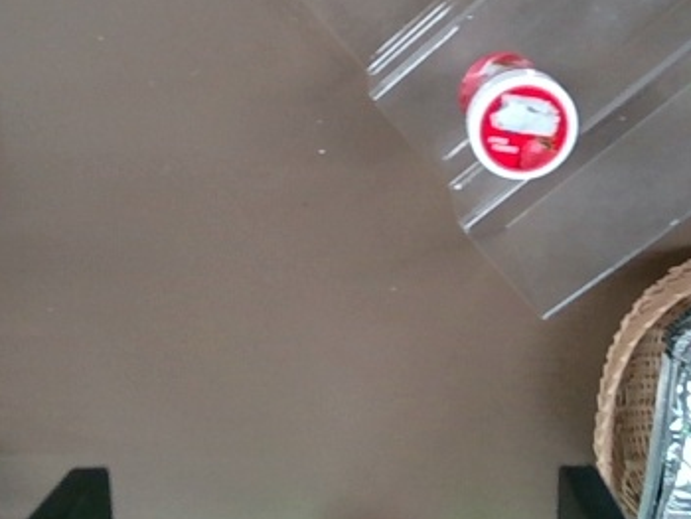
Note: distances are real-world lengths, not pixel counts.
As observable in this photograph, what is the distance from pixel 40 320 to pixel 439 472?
0.360m

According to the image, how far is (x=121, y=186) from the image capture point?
0.583 meters

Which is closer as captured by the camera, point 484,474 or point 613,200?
point 613,200

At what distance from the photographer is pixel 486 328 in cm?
61.5

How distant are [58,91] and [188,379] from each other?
0.833 feet

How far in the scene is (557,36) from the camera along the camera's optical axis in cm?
45.1

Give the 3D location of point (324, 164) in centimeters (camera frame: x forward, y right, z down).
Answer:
(56.8, -1.5, -7.1)

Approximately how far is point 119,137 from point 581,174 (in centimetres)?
33.9

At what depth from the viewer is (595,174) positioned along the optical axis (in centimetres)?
41.0

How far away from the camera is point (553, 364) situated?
2.049 feet

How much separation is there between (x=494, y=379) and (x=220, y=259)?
0.245 m

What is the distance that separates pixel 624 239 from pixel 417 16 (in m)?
0.215

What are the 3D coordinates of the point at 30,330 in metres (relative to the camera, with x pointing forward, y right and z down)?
(0.639, -0.257, 0.057)

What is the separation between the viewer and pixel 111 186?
0.584 meters

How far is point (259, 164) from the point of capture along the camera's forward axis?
571mm

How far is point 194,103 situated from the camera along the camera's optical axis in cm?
55.4

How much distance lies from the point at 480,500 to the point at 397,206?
28.8cm

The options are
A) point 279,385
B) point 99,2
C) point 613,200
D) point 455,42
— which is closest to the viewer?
point 613,200

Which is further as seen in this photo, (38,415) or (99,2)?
(38,415)

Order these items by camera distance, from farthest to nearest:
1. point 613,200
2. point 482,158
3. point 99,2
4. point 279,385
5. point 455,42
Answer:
point 279,385 > point 99,2 > point 455,42 > point 613,200 > point 482,158

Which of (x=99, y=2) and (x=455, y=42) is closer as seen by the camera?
(x=455, y=42)

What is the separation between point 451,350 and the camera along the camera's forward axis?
0.625 metres

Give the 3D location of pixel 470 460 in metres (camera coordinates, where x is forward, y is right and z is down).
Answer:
(0.668, 0.110, 0.174)
